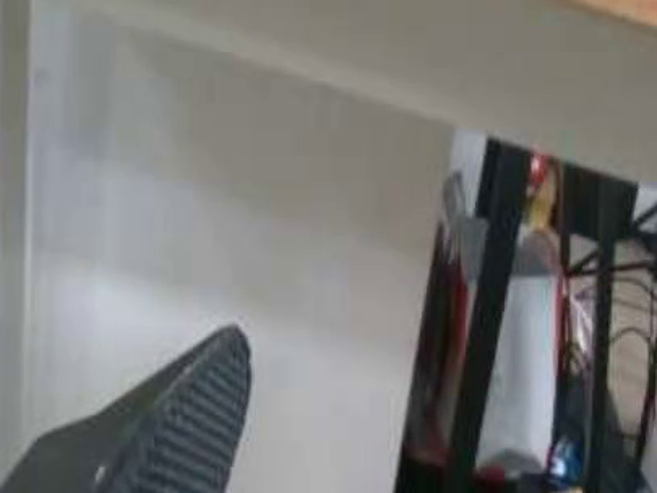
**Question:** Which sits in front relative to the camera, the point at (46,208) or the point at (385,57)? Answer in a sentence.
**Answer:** The point at (385,57) is closest.

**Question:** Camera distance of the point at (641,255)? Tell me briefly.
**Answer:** Looks like 2703 mm.

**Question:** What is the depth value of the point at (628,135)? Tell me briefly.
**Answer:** Roughly 259 mm from the viewpoint.

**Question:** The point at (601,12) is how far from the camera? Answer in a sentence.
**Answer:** Its depth is about 176 mm.

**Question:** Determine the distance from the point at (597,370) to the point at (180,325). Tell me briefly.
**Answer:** Best guess: 523 mm.

